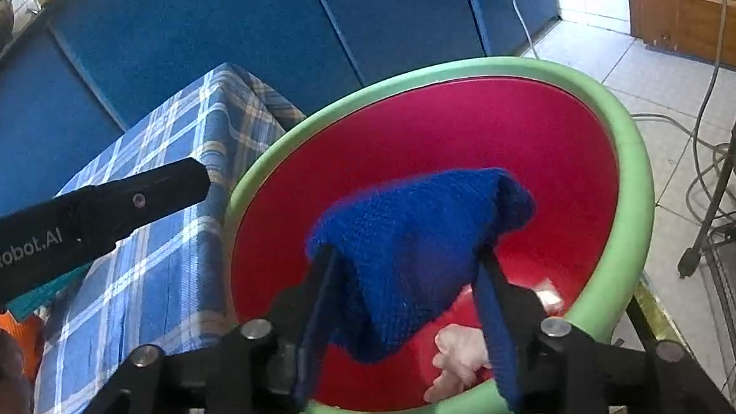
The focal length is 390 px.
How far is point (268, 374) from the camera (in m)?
0.065
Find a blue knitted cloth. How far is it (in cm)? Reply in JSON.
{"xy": [410, 240], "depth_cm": 11.1}
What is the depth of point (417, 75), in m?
0.288
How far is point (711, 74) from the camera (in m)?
0.827
